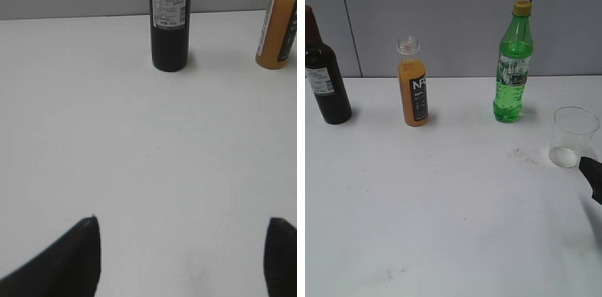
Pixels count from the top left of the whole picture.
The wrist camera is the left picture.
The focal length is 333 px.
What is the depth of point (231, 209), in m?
0.396
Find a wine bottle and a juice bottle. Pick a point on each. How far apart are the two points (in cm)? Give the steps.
Wine bottle: at (169, 34), depth ~ 51.4 cm
Juice bottle: at (283, 34), depth ~ 52.5 cm
Difference in the image plane ~ 17.6 cm
Depth difference = 52.5 - 51.4 = 1.1 cm
Straight-line distance = sqrt(difference in the image plane**2 + depth difference**2) = sqrt(17.6**2 + 1.1**2) = 17.6 cm
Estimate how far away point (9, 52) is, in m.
0.591
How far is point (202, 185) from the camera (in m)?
0.418
